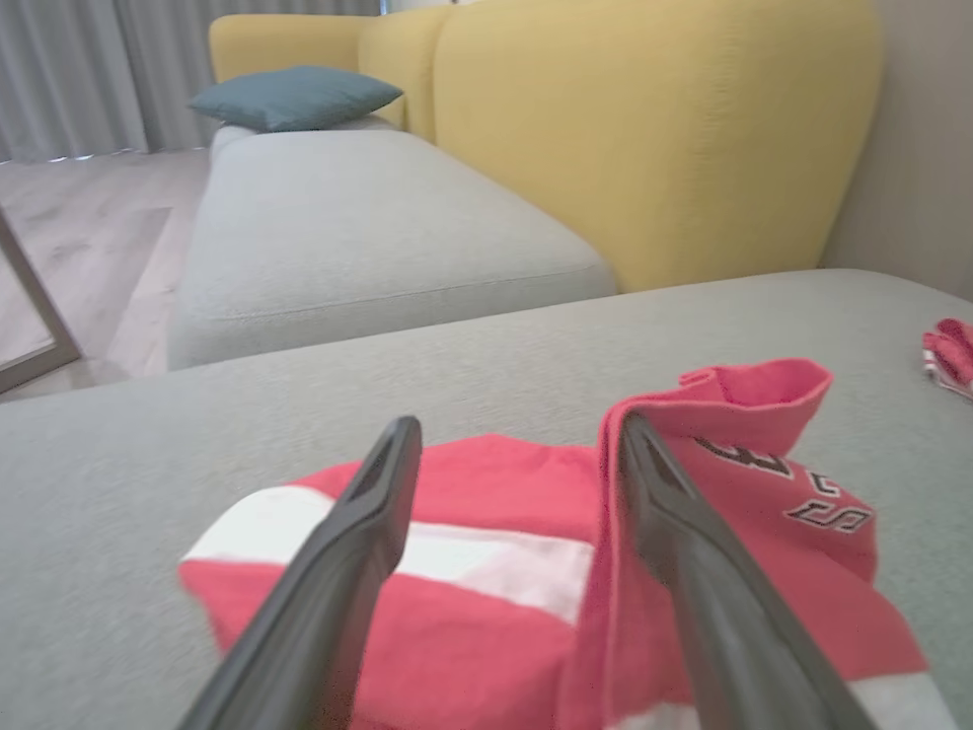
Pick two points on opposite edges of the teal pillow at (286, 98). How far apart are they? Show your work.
Physical size ≈ 63.5 cm
Opposite edges: (190, 103), (401, 94)
Size in pixels = √((401 - 190)² + (103 - 94)²) = 211 px
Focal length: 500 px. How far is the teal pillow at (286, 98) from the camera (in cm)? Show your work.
Depth = focal length × physical size / size in pixels = 500 × 63.5 / 211 = 150.5 cm
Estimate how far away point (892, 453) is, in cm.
29.2
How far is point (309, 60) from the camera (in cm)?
224.3
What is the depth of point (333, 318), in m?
0.54
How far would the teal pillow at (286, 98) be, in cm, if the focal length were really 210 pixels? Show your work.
Depth = focal length × physical size / size in pixels = 210 × 63.5 / 211 = 63.2 cm
